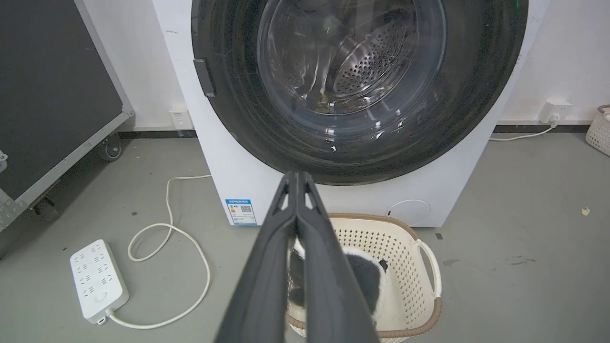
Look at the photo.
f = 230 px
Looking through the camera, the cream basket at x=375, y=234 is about 21.5 inches away.
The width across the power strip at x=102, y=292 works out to 4.2 inches.
